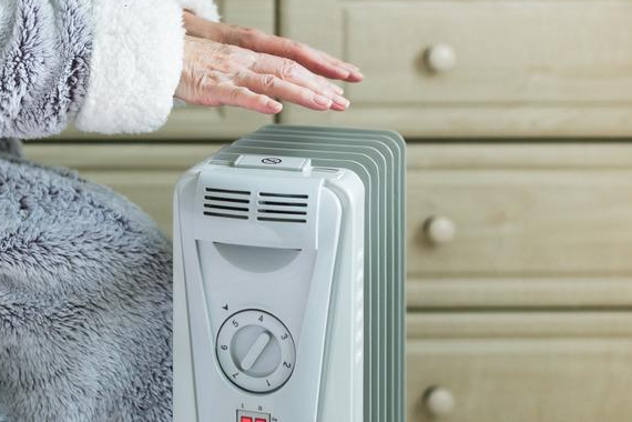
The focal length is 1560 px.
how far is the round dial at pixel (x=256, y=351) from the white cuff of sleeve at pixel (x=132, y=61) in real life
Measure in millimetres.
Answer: around 294 millimetres
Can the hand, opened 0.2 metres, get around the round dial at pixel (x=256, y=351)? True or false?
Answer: true
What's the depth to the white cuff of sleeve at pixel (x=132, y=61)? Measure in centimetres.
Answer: around 146.1 centimetres
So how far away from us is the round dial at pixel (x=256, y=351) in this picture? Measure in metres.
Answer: around 1.444 metres
